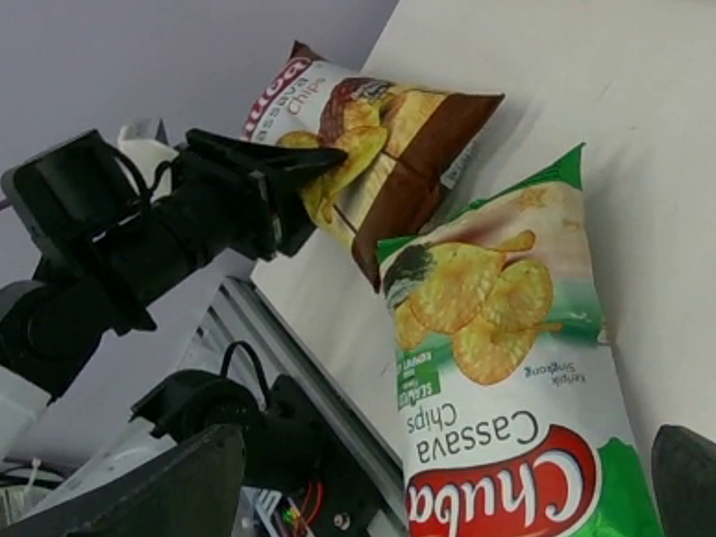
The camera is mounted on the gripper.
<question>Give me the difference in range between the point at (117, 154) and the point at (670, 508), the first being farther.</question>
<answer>363 mm.</answer>
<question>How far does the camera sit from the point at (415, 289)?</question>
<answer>477 mm.</answer>
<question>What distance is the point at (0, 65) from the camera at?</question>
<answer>702 mm.</answer>
